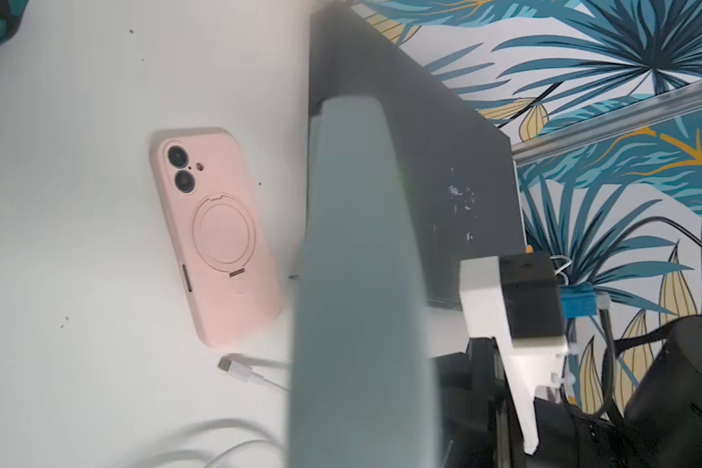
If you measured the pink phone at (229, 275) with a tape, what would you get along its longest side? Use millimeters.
Around 151 millimeters
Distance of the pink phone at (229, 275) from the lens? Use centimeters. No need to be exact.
Around 34 centimeters
